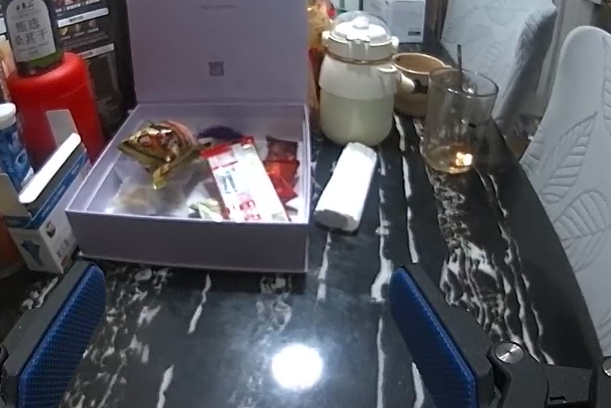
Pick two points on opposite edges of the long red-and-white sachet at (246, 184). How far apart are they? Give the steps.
True size ≈ 5.2 cm
Opposite edges: (219, 194), (269, 177)
Size in the image = √((269 − 219)² + (194 − 177)²) = 53 px
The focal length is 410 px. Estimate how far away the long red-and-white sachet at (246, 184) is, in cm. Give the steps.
Depth = focal length × true size / size in the image = 410 × 5.2 / 53 = 40.2 cm
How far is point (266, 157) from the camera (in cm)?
49.3
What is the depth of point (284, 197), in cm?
41.3
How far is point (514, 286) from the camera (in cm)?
30.6
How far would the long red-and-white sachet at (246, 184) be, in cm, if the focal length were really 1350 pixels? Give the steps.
Depth = focal length × true size / size in the image = 1350 × 5.2 / 53 = 132.5 cm
